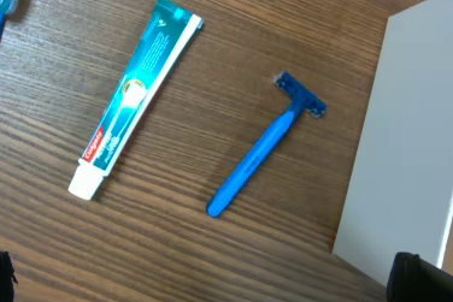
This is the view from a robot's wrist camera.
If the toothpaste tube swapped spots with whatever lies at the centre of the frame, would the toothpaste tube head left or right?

right

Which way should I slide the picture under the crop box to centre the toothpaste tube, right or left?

right

